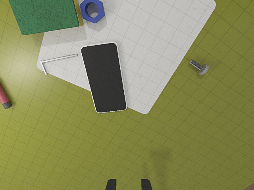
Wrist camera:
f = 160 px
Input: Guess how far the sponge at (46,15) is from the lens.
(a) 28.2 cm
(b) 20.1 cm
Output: a
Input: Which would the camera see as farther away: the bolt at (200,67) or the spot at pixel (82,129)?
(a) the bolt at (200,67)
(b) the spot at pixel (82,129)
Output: b
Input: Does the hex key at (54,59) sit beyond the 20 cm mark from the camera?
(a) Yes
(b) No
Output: a
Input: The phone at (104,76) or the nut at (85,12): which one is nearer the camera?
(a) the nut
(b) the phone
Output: a
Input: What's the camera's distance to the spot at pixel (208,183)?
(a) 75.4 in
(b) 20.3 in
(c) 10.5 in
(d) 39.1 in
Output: b
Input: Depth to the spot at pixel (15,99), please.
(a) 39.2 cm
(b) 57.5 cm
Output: a
